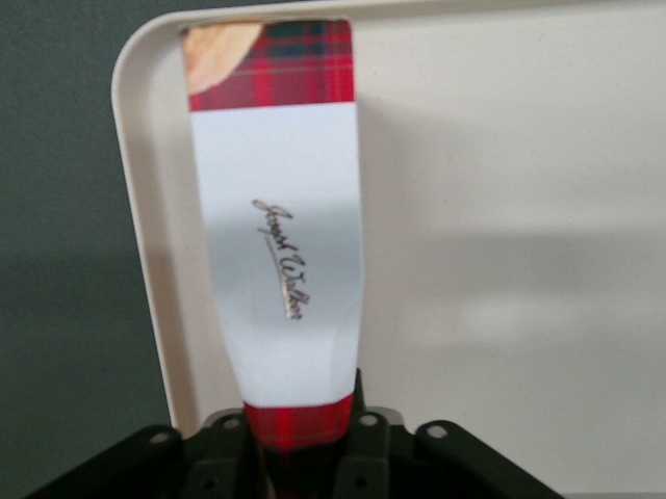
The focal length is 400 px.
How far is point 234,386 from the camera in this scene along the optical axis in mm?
207

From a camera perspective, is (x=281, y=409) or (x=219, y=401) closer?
(x=281, y=409)

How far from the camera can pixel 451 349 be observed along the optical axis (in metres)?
0.201

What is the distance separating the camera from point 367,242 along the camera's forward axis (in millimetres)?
187

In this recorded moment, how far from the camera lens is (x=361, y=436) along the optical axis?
0.356 feet

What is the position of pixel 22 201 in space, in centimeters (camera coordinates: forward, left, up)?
(18.6, 14.5, 2.5)

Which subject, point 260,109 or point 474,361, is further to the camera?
point 474,361

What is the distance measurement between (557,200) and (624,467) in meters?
0.154

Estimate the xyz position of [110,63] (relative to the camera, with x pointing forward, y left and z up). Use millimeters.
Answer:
(171, 96, 82)

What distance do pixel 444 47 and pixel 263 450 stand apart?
163mm

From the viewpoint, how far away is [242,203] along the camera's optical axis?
0.092 metres

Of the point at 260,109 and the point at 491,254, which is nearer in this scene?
the point at 260,109

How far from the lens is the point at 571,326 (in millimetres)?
195

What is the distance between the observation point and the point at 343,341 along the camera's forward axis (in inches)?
3.98

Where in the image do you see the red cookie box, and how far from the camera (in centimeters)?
(279, 239), 9.4 centimeters

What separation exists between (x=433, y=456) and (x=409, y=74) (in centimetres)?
14.3

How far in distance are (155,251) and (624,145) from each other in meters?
0.215

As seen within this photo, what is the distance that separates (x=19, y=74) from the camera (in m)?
0.172
